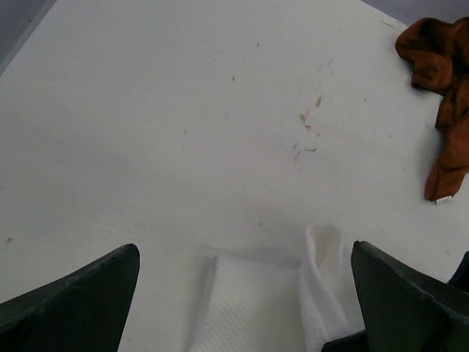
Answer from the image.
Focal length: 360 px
Prompt: Along the direction of approach, how far does the cloth located at (271, 315) lie ahead of the tips in centimetres?
Response: 6.0 cm

Prompt: Does reaching the cloth located at (271, 315) mean moving the hand left or right?
Response: Right

